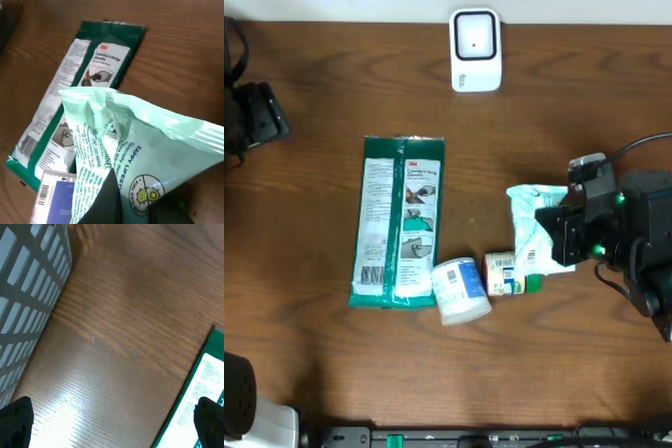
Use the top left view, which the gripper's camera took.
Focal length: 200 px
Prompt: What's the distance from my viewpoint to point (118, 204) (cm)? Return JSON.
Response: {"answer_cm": 6.8}

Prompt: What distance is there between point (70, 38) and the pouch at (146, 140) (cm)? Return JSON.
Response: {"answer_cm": 37.6}

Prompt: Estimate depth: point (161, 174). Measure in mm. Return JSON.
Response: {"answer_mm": 74}

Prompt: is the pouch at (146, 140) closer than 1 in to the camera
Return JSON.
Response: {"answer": false}

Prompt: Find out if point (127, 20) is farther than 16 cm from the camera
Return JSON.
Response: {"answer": true}

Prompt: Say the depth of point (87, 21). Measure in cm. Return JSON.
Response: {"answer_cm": 38.7}

